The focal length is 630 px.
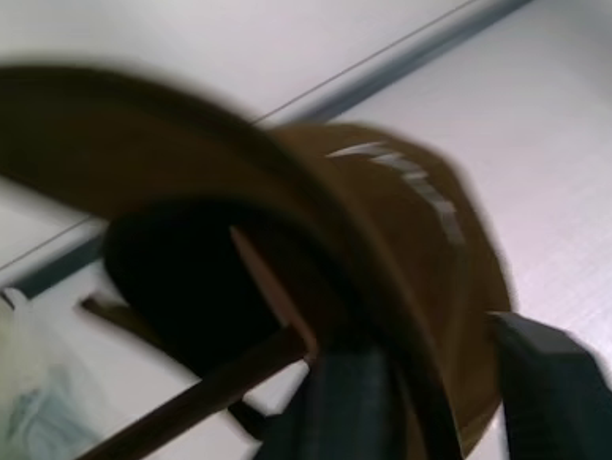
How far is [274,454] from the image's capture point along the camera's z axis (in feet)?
0.224

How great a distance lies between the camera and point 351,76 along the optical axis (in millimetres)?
909

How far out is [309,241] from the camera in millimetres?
99

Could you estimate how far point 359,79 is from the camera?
907mm

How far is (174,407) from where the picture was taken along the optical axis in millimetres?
136

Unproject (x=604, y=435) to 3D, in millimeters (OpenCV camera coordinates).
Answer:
(34, 23, 67)

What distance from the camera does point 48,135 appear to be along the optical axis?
117 mm

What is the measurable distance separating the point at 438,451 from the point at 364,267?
30 mm

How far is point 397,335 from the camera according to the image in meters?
0.087

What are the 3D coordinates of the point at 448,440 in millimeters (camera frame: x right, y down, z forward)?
(21, 31, 89)

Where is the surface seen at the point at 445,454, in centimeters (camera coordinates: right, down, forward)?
(2.1, 3.3, 8.9)

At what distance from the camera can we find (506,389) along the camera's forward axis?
0.084 metres

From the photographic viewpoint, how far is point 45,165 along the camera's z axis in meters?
0.122
